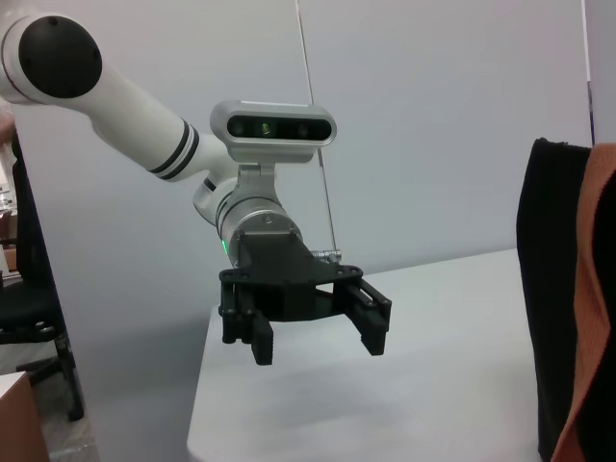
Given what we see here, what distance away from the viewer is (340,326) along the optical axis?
2.150ft

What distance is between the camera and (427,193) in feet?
2.851

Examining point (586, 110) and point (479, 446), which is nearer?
point (479, 446)

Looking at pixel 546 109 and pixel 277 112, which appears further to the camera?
pixel 546 109

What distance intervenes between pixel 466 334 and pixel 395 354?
8.0 centimetres

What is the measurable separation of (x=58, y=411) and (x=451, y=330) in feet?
6.516

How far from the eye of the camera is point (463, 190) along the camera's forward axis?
876 mm

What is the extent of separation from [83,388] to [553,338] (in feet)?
2.373

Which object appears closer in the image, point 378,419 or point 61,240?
point 378,419

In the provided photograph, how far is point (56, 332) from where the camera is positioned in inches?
73.73

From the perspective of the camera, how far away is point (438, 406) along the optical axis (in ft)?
1.489

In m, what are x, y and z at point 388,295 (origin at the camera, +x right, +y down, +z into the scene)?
(0.093, 0.081, 0.738)

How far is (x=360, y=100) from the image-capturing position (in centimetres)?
83.2

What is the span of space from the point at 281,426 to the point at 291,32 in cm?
54.7

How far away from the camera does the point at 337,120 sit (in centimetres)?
83.2

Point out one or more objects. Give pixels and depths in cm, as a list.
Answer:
- bag [549,288]: 31.4 cm

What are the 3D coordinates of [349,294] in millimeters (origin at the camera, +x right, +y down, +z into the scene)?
(25, 44, 415)

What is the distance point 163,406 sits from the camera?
86.8 centimetres
